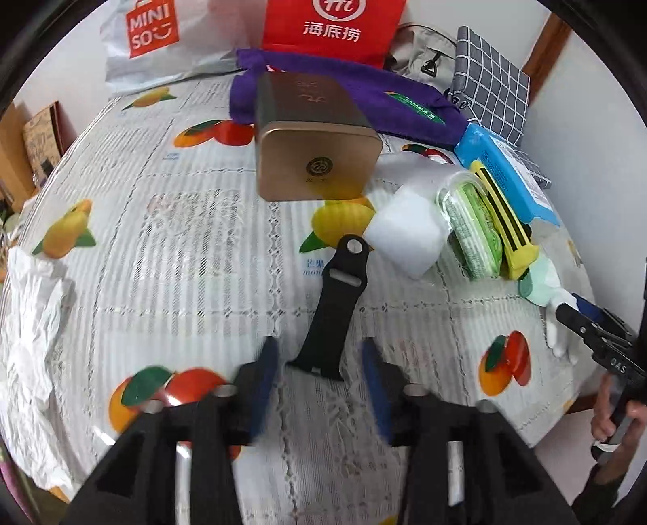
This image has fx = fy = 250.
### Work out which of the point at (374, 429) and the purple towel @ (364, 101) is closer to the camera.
The point at (374, 429).

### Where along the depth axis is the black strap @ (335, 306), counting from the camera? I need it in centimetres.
14.4 cm.

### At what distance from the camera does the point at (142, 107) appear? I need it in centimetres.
21.1 cm.

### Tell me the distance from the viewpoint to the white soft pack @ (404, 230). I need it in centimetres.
15.5 cm.

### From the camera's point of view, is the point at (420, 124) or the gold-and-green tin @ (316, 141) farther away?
The point at (420, 124).

